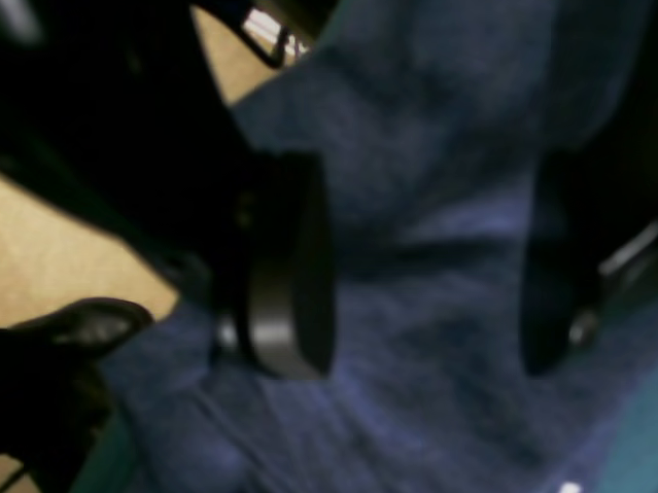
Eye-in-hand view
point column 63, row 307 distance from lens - 1166 mm
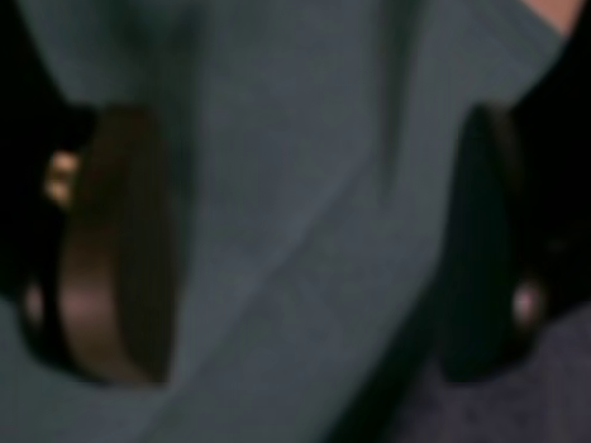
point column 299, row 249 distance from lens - 165 mm
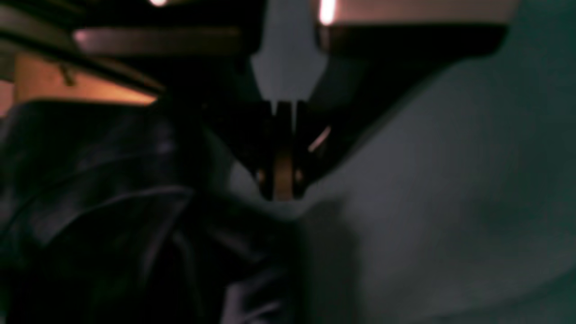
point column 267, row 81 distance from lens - 134 mm
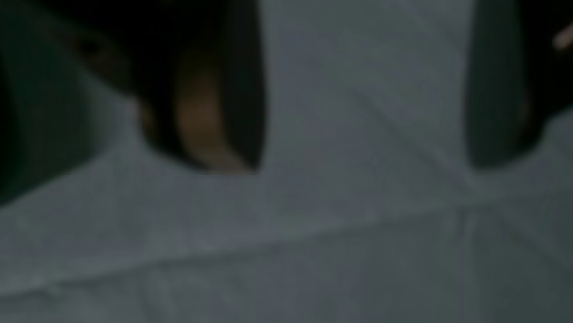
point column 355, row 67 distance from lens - 216 mm
